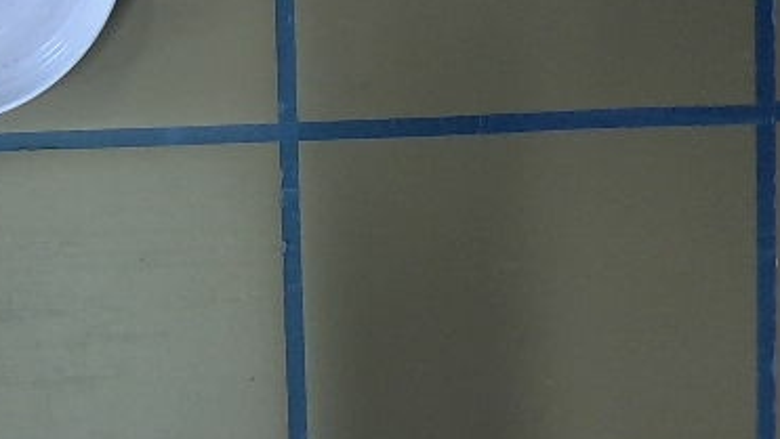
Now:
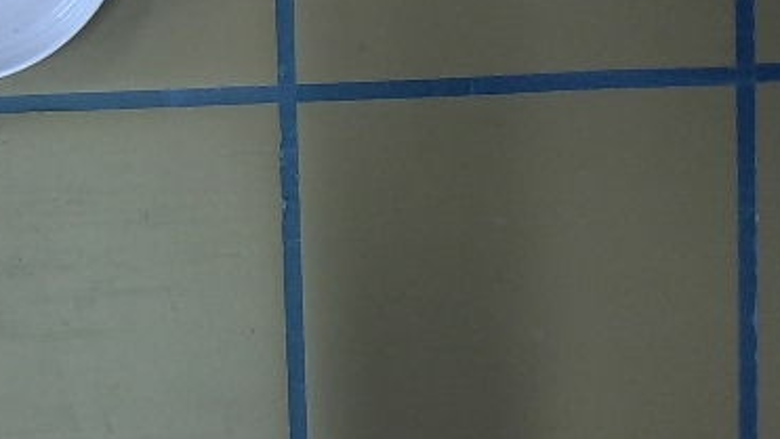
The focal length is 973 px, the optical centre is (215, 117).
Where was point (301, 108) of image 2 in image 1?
[303, 147]
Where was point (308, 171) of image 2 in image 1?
[310, 212]
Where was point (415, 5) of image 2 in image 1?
[422, 40]
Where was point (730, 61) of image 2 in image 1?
[750, 99]
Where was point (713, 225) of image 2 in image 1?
[732, 269]
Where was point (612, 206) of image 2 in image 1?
[627, 249]
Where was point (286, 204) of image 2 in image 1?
[288, 247]
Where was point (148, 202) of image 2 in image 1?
[143, 244]
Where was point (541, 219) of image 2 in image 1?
[553, 262]
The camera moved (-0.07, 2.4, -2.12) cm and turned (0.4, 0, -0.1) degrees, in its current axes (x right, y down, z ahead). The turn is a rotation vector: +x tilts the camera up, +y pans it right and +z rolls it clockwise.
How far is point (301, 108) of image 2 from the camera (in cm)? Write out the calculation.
In image 1: (303, 147)
Lens distortion: small
Corrected for the turn = (303, 147) rotated by (-0.4, 0, 0.1) degrees = (303, 154)
Parallax in y = 154 − 108 = 46 px
Pixels from centre = 154 − 117 = 37 px
Depth = (focal length × move down − pixels from centre × move ahead) / parallax = (973 × 2.4 − 37 × (-2.12)) / 46 = (2335.2 − (-78.44)) / 46 = 2413.64 / 46 = 52.5 cm
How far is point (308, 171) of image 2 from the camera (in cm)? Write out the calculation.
In image 1: (310, 212)
Lens distortion: small
Corrected for the turn = (310, 212) rotated by (-0.4, 0, 0.1) degrees = (310, 219)
Parallax in y = 219 − 171 = 48 px
Pixels from centre = 219 − 117 = 102 px
Depth = (focal length × move down − pixels from centre × move ahead) / parallax = (973 × 2.4 − 102 × (-2.12)) / 48 = (2335.2 − (-216.24)) / 48 = 2551.44 / 48 = 53.2 cm
